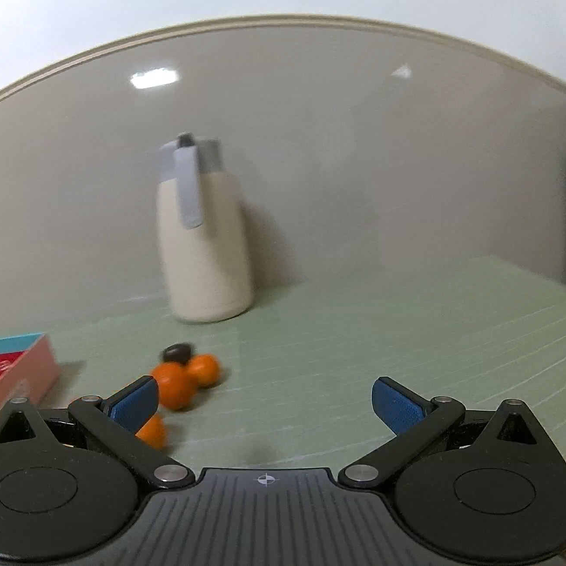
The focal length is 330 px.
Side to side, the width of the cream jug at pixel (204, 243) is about 0.123 m.
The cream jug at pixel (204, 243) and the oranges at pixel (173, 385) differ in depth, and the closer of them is the oranges.
